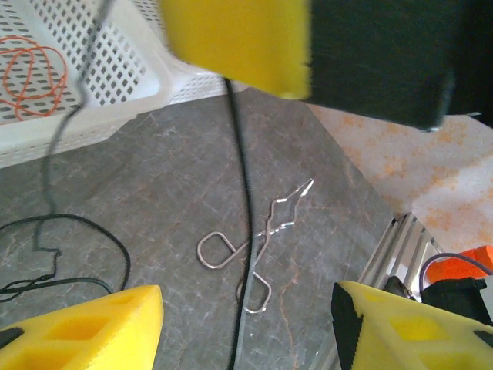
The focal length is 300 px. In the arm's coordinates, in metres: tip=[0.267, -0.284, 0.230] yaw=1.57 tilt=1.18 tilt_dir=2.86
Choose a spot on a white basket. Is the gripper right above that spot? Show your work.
White basket: at (131, 81)
Going straight down, the gripper lands at: (97, 364)
Gap right in the image: about -0.050 m (measured parallel to the ground, though from here the point appears right of the landing spot)
Gap up in the image: about 0.244 m
Image right, in the arm's axes = (cos(yaw), sin(yaw)) = (cos(1.57), sin(1.57)) = (0.001, 1.000)
Image up, in the arm's axes = (-sin(yaw), cos(yaw)) = (-1.000, 0.001)
Move = gap right * image right + gap up * image up = -0.050 * (0.001, 1.000) + 0.244 * (-1.000, 0.001) = (-0.244, -0.050) m
Goal = tip + move = (0.267, -0.284) + (-0.244, -0.050) = (0.023, -0.334) m
Length of the move = sqrt((-0.244)^2 + (-0.050)^2) = 0.249 m
Lined up (within 0.02 m)? 0.249 >= 0.02, so no
